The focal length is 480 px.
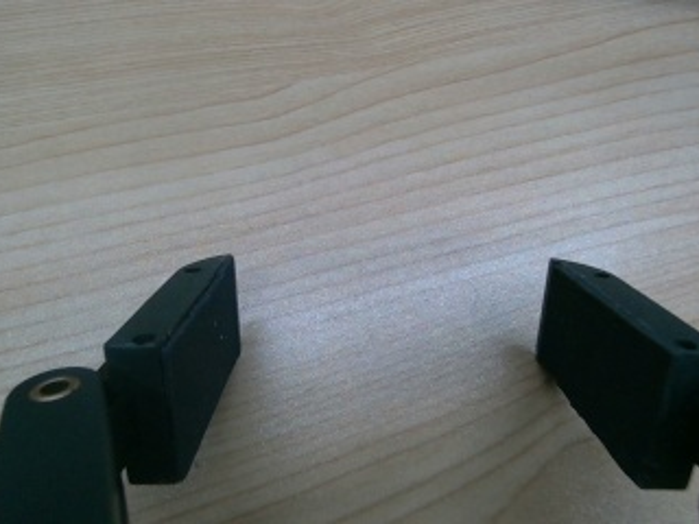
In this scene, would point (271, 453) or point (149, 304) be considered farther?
point (271, 453)

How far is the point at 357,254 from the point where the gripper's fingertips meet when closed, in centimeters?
1.4

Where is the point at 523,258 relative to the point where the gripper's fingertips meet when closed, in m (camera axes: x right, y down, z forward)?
(0.036, -0.008, 0.009)

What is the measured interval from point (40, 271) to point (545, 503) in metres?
0.127

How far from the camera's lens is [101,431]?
0.175 feet

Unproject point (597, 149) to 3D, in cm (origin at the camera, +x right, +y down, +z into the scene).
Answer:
(7.4, -3.4, 14.1)

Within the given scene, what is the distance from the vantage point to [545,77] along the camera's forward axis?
15.6cm

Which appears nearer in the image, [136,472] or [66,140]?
[136,472]

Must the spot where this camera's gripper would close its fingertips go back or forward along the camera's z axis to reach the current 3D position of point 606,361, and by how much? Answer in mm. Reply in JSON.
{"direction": "back", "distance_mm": 38}

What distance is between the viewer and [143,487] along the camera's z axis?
0.094m

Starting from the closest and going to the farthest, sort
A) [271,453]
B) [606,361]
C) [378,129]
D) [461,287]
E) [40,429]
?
[40,429] → [606,361] → [271,453] → [461,287] → [378,129]

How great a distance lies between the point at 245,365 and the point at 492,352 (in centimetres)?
5.7

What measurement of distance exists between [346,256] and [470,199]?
0.127 feet

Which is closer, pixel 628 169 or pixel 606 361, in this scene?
pixel 606 361

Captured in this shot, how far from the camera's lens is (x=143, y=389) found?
0.209 feet

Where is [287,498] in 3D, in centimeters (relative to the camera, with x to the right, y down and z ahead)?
(-1.2, 4.7, 9.4)

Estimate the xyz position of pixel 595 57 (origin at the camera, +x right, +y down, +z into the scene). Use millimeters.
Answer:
(84, -70, 162)

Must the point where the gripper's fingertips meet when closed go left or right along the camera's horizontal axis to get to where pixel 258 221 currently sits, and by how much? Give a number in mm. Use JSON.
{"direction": "left", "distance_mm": 33}

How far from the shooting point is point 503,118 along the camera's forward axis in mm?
146

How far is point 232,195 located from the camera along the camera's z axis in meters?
0.129

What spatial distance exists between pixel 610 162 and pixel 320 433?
0.112 m

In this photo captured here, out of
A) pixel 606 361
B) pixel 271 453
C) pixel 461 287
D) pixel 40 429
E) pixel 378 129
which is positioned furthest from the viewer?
pixel 378 129

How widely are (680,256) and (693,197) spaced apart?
2.2 cm

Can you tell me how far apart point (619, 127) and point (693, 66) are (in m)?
0.045

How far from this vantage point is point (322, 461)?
97mm

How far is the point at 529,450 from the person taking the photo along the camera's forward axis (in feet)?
0.326

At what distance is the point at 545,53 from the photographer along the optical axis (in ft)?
0.530
